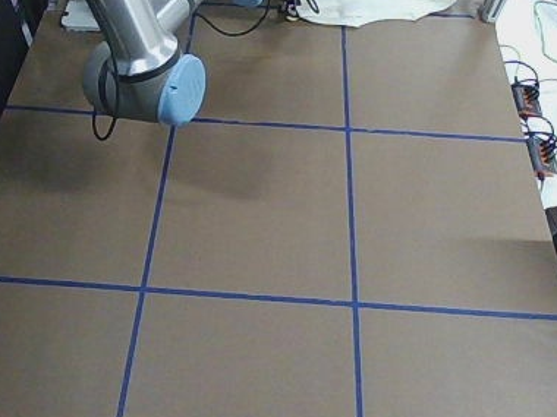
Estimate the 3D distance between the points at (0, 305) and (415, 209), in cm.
82.7
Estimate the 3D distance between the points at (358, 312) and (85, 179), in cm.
61.8
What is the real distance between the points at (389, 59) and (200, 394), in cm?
88.9
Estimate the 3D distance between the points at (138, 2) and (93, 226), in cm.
51.6
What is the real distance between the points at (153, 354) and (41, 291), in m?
0.246
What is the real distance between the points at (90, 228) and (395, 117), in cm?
71.7
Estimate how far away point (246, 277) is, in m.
1.030
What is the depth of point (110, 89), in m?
0.879
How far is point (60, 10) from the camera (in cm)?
144.3
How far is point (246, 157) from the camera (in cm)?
118.8
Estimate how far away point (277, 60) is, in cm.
135.6
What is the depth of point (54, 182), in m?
1.155
